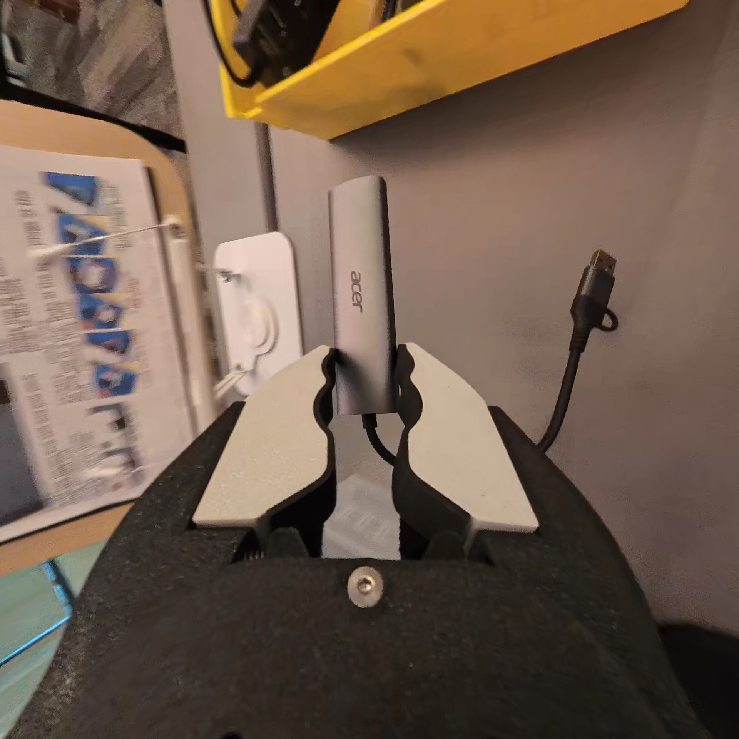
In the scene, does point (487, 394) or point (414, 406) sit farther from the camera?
point (487, 394)

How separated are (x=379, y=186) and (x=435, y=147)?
0.164 m

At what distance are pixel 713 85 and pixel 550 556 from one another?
10.67 inches

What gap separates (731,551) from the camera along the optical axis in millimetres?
209

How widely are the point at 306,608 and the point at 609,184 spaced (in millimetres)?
278

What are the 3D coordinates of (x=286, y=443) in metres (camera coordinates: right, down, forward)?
(-0.021, 0.019, 0.079)

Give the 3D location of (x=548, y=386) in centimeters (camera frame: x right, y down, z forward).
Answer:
(14.4, 1.4, 25.0)

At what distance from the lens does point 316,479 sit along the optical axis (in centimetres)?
7.1

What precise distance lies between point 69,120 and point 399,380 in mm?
306

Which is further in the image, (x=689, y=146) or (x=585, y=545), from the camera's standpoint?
(x=689, y=146)

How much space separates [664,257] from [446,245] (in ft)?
0.478

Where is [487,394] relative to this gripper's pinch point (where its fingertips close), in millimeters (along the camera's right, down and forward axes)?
(107, 31, 136)

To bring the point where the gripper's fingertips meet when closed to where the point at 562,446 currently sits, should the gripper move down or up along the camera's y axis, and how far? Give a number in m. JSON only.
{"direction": "down", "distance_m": 0.072}

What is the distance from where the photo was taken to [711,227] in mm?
183

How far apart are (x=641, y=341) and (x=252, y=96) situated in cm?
34.9

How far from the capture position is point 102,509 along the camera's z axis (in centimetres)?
27.7

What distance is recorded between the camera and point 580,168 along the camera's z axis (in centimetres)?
21.0

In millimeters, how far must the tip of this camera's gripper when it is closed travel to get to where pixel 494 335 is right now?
164

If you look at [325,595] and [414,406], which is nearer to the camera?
[325,595]

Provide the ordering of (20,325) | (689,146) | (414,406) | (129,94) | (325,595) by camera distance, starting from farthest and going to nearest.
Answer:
(129,94) > (20,325) > (689,146) > (414,406) > (325,595)

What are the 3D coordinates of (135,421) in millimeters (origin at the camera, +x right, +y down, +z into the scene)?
(-208, 46, 276)

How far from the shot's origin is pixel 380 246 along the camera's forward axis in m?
0.139

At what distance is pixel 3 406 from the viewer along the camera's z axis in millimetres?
229

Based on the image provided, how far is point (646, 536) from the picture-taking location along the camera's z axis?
0.235 metres

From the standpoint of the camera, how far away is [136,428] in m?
0.277

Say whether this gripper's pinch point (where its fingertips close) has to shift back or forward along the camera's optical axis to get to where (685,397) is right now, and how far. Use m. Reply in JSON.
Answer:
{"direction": "forward", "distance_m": 0.062}

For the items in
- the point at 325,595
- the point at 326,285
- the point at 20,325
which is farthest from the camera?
the point at 326,285
